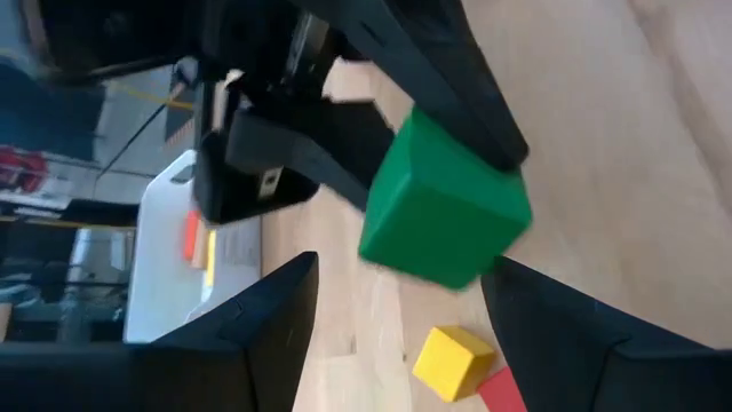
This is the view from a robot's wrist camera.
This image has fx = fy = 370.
what sideways move puts the gripper in line with the green cube at x=448, y=210?
Answer: right: 0.007 m
In your own frame, how far and which ways do you need to move to touch the yellow cube at x=455, y=359?
a) left: 0.038 m, then down: 0.092 m, then forward: 0.067 m b) left: 0.038 m, then up: 0.092 m, then forward: 0.067 m c) right: 0.038 m, then down: 0.092 m, then forward: 0.067 m d) right: 0.038 m, then up: 0.092 m, then forward: 0.067 m
Answer: c) right: 0.038 m, then down: 0.092 m, then forward: 0.067 m
Sideways and up-down adjustment to point the claw at the red block at x=499, y=393?
a) right: 0.058 m, then down: 0.101 m b) right: 0.058 m, then up: 0.101 m c) left: 0.058 m, then down: 0.101 m d) left: 0.058 m, then up: 0.101 m
Answer: a) right: 0.058 m, then down: 0.101 m
How far past the fingertips, in the pointing direction, is the red block at x=499, y=393?
a) 0.053 m b) 0.078 m
Answer: a) 0.053 m
the depth at the green cube at x=448, y=210?
a) 0.129 m b) 0.078 m c) 0.213 m
Answer: b) 0.078 m
